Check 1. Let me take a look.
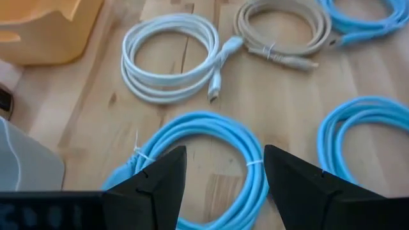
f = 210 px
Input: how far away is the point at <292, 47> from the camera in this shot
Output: It's about 273 millimetres away.
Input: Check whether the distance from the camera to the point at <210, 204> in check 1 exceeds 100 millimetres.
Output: Yes
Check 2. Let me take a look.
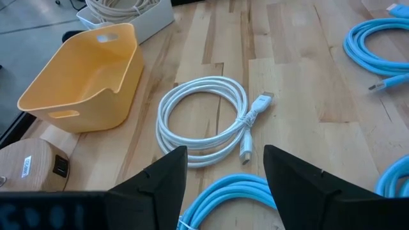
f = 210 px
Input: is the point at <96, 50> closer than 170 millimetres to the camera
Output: No
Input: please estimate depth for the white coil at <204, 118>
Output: Roughly 308 millimetres.
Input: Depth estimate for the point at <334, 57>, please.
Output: 327 millimetres.
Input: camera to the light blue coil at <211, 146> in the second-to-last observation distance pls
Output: Close to 229 millimetres.
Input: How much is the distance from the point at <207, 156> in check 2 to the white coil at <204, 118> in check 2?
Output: My estimate is 70 millimetres.
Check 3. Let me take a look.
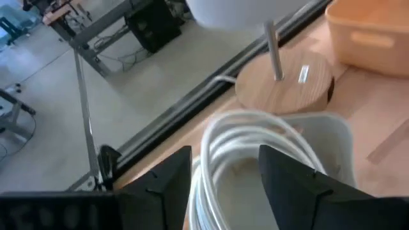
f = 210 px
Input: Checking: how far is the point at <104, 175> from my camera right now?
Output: The point at <104, 175> sits about 352 millimetres away.
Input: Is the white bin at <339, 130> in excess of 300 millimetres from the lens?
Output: No
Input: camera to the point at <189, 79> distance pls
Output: That's 2054 millimetres.
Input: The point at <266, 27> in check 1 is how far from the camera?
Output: Somewhere near 316 millimetres.
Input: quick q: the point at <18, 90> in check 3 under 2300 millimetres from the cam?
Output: No
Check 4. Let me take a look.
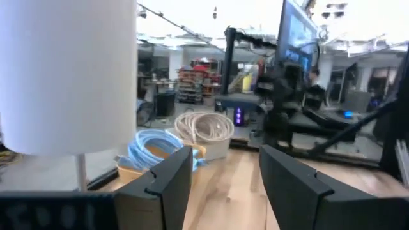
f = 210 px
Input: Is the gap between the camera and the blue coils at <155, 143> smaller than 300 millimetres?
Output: No
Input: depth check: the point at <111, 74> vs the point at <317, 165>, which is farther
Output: It would be the point at <317, 165>.
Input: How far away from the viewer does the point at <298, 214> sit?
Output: Around 69 millimetres.
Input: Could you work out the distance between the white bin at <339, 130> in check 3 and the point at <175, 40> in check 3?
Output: Approximately 2734 millimetres.
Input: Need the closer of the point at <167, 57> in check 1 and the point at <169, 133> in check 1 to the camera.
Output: The point at <169, 133> in check 1 is closer.
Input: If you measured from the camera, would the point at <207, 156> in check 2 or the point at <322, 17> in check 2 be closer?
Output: Closer: the point at <207, 156> in check 2
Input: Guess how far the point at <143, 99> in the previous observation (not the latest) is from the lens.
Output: Maybe 2160 millimetres.
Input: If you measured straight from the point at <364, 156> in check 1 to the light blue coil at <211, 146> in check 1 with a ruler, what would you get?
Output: 162 millimetres or so.
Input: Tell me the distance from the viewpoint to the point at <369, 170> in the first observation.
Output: Close to 210 millimetres.
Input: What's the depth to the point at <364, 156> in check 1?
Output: Maybe 217 millimetres.
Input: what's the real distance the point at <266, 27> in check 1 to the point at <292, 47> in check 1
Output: approx 66 millimetres
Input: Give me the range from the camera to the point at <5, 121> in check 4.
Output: 245 millimetres.
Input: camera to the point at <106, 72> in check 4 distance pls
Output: About 247 millimetres from the camera.
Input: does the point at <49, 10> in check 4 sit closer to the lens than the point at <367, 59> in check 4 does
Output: Yes
